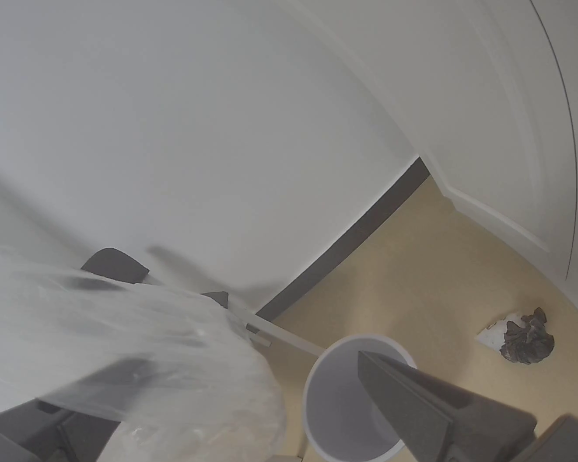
nearer item, the point at [213, 209] vs the point at [206, 87]	the point at [206, 87]
the point at [358, 149] z-depth	71.9 cm
distance camera to the point at [93, 95]	48.4 cm
depth of the point at [412, 72]	28.7 cm
the point at [446, 331] distance to camera	46.8 cm
range to the point at [387, 266]	73.1 cm
Euclidean distance the point at [446, 331] to the point at [412, 72]	54.0 cm
